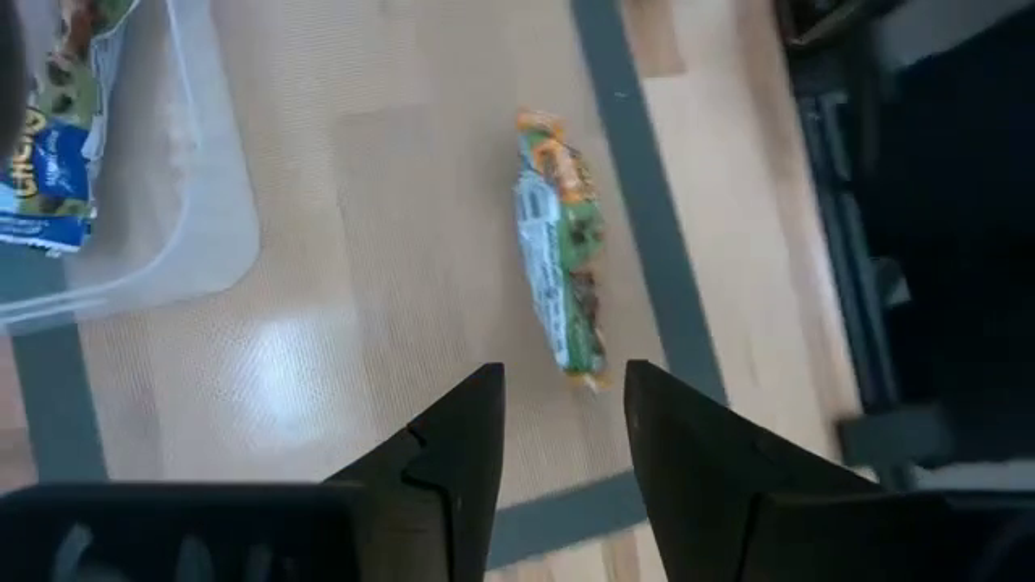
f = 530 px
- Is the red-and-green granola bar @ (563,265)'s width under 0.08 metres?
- yes
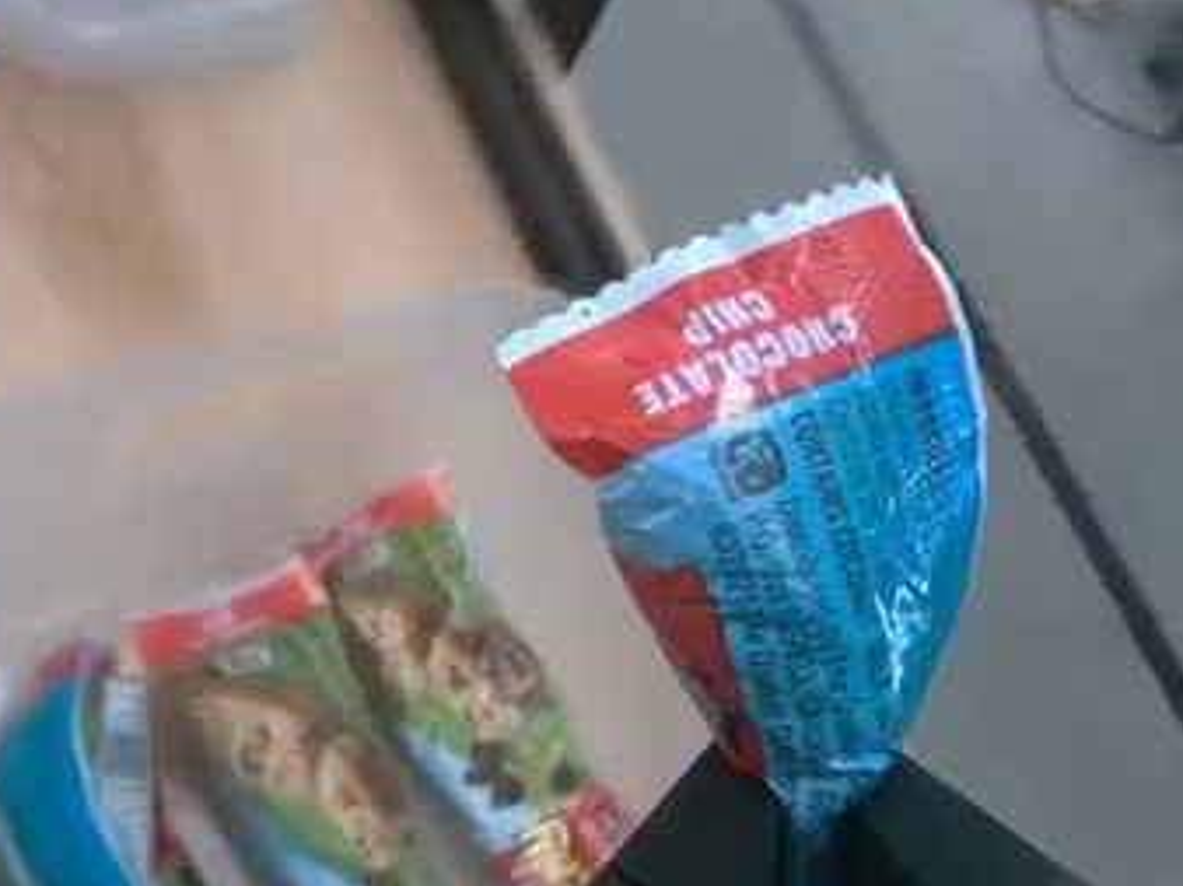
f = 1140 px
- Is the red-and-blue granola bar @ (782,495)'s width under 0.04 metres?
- yes
